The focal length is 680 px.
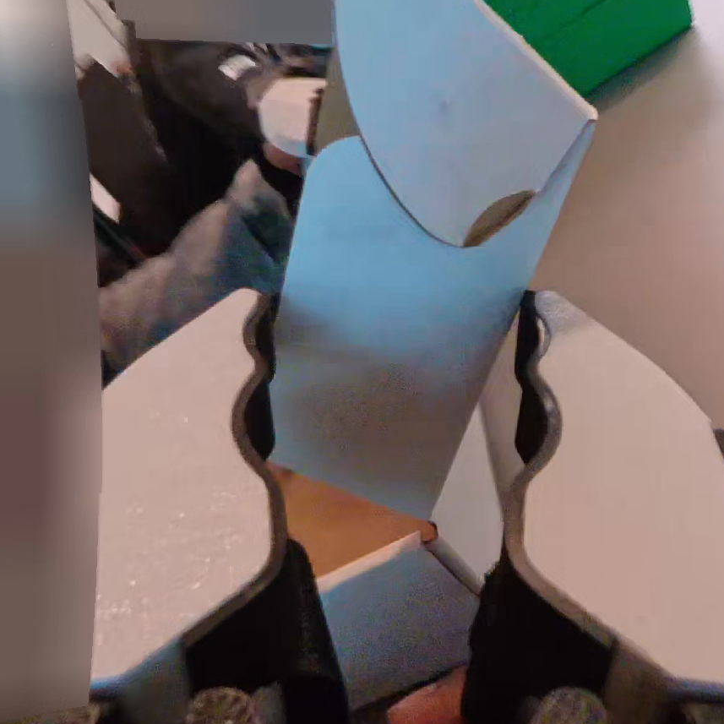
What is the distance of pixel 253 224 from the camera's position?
435 millimetres

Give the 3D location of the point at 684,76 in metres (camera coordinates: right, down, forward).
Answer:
(0.196, -0.174, 0.397)

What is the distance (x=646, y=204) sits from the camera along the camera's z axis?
32.3cm

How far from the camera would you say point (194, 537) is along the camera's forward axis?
0.078 m

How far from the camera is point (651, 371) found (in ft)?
0.334

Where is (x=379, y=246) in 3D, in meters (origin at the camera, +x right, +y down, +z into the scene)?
(0.003, -0.021, 0.121)

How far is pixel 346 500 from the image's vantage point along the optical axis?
0.288 meters

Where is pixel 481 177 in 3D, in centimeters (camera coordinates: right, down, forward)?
(2.1, -3.2, 11.3)

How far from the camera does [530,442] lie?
0.346ft

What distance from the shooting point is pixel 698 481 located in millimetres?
83

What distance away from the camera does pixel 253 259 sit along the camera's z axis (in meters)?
0.433

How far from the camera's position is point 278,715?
19.4cm
